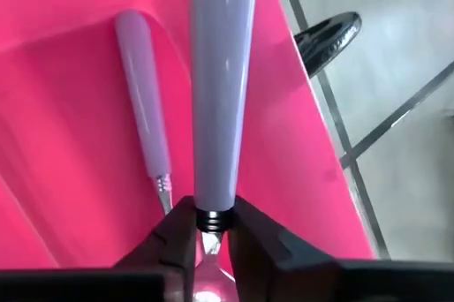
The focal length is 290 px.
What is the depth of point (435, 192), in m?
2.299
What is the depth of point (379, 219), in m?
1.904
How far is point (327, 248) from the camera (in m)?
0.155
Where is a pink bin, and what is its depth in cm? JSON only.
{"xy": [21, 163], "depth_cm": 12.6}
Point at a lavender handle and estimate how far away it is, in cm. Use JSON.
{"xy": [221, 17], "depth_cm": 6.8}
